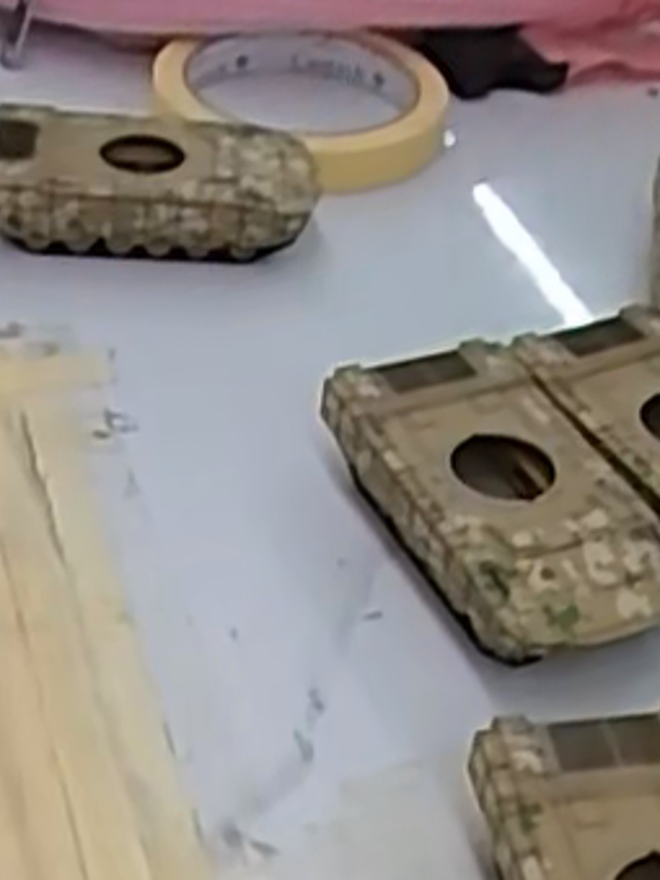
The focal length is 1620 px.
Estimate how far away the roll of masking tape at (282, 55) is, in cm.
54.0
